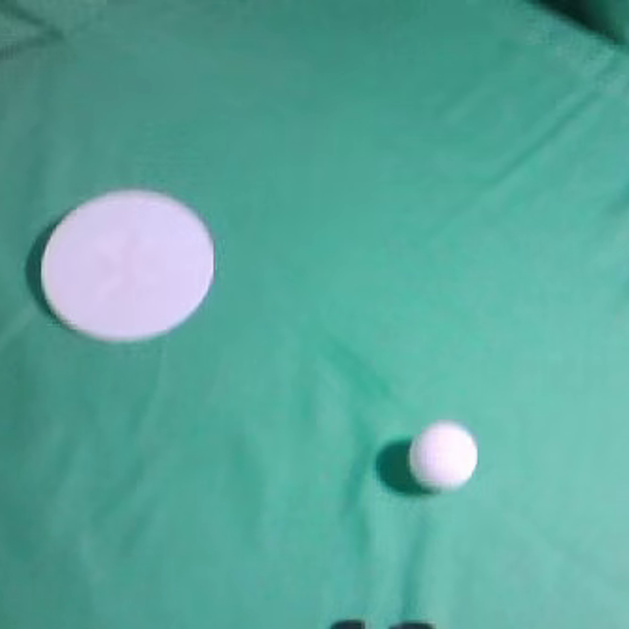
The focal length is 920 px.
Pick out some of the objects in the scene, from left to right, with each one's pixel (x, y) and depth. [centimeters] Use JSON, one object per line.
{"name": "white round disc", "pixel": [131, 264], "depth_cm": 66.8}
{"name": "white ball", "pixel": [444, 455], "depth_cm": 54.5}

